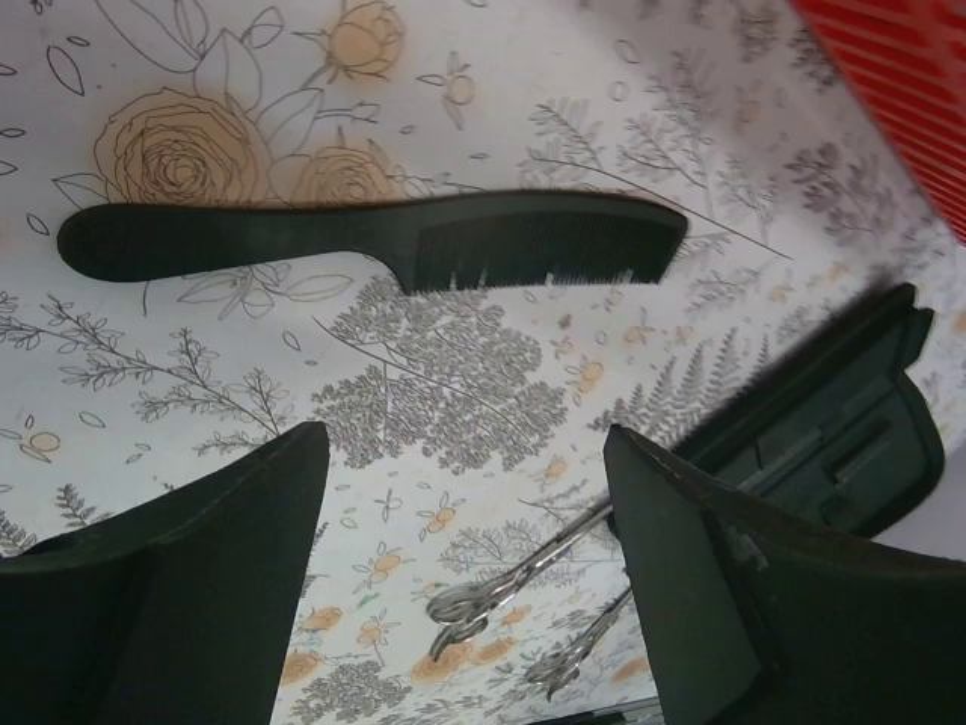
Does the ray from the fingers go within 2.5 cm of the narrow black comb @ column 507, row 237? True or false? true
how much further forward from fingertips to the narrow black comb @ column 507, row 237 7.9 cm ahead.
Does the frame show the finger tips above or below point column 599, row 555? The finger tips appear above point column 599, row 555 in the frame.
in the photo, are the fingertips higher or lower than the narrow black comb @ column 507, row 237 In the photo, the fingertips appear lower than the narrow black comb @ column 507, row 237.
